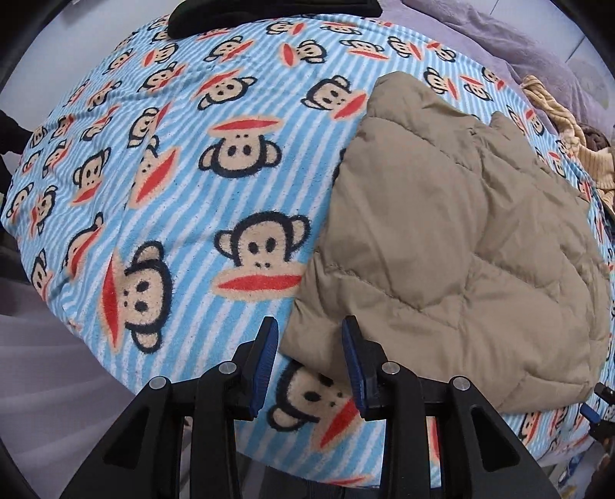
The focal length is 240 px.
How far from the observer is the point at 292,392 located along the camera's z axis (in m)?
0.139

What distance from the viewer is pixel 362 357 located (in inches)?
3.25

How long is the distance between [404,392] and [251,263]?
0.464 ft

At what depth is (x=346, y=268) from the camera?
13.4 cm

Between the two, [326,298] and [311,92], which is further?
[311,92]

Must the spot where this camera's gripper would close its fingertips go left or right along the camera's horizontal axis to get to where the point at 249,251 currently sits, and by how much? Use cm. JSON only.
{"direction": "left", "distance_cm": 4.7}

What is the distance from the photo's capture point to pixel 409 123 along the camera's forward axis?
0.142 m

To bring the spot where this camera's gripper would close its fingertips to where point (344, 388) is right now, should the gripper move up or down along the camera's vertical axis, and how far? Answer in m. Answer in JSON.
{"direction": "down", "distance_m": 0.050}

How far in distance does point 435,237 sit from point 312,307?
0.283ft

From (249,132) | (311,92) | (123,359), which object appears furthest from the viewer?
(311,92)

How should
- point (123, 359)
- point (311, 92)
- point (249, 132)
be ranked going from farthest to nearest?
point (311, 92)
point (249, 132)
point (123, 359)

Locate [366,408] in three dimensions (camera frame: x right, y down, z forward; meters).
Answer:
(0.018, 0.047, 0.063)

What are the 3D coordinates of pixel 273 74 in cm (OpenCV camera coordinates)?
(-4.5, -23.5, 22.5)

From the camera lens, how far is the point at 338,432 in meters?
0.134

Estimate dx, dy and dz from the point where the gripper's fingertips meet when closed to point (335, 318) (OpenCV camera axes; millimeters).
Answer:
(15, -3, 1)

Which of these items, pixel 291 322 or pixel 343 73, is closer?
pixel 291 322

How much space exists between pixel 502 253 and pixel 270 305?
177 mm

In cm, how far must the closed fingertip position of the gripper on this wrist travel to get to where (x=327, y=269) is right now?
3.3

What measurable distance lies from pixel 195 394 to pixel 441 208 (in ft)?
0.525

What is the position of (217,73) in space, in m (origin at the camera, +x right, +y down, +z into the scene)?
(-0.125, -0.255, 0.225)

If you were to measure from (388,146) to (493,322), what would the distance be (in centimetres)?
14.6

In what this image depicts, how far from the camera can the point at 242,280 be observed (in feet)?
0.544

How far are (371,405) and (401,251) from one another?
89mm

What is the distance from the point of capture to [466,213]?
0.133 metres

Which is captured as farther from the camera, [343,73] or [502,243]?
[343,73]

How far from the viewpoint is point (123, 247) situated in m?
0.139

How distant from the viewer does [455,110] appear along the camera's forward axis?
16.3 centimetres
